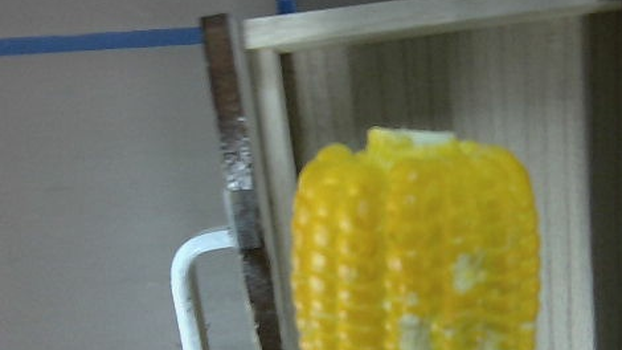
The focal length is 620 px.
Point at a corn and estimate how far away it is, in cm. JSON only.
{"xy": [417, 239], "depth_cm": 10.8}
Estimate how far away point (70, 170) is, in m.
0.397
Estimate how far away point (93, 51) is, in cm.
38.2
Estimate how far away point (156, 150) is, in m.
0.400
